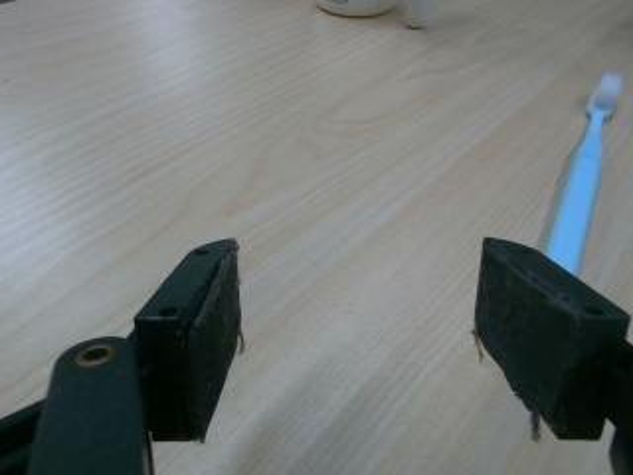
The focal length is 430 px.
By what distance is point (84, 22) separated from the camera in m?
0.336

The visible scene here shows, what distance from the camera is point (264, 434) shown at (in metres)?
0.124

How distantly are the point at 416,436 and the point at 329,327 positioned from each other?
0.044 meters

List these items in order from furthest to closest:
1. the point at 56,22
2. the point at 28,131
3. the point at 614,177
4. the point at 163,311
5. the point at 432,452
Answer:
the point at 56,22 → the point at 28,131 → the point at 614,177 → the point at 432,452 → the point at 163,311

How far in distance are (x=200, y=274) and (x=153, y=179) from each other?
0.137 meters

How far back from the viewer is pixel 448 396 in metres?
0.131

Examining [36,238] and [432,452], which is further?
[36,238]

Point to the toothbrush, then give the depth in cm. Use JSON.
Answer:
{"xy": [584, 187], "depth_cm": 19.6}

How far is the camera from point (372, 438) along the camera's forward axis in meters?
0.123

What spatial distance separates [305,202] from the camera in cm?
19.3

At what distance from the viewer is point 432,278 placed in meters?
0.163

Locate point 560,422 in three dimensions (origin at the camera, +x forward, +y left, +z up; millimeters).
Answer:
(71, -41, -31)

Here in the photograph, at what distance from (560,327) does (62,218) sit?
7.44 inches

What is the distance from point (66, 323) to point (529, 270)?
0.146 m

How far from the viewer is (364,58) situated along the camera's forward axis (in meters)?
0.296

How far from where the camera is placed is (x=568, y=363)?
6.8cm

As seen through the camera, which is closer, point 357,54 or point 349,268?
point 349,268

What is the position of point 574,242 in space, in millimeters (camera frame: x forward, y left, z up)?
(171, -105, -2)
